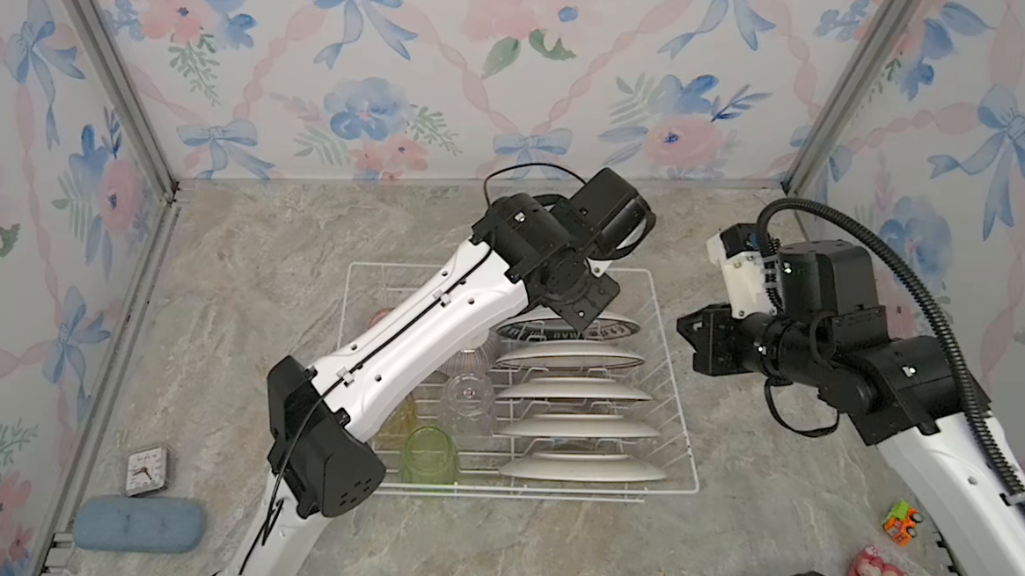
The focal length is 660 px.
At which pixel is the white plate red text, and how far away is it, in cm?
(555, 388), 84.5 cm
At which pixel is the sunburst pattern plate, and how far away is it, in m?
(571, 359), 0.940 m
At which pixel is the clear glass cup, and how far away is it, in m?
(470, 400), 0.840 m
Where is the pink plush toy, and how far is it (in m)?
(867, 567), 0.783 m
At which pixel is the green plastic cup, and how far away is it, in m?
(428, 451), 0.798 m
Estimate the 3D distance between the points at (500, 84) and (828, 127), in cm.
57.0
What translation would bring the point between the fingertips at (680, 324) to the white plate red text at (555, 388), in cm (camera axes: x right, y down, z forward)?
-12.3, 9.3, 10.6
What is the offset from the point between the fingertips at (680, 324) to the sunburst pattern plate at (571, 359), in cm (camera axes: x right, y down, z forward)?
-8.4, 7.1, 20.0
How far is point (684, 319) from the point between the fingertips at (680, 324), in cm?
1.6
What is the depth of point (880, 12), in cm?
99.1
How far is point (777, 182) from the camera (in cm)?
126.4
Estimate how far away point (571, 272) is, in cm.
54.8
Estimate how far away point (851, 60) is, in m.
1.056
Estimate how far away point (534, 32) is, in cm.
103.2
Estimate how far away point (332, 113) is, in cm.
114.5
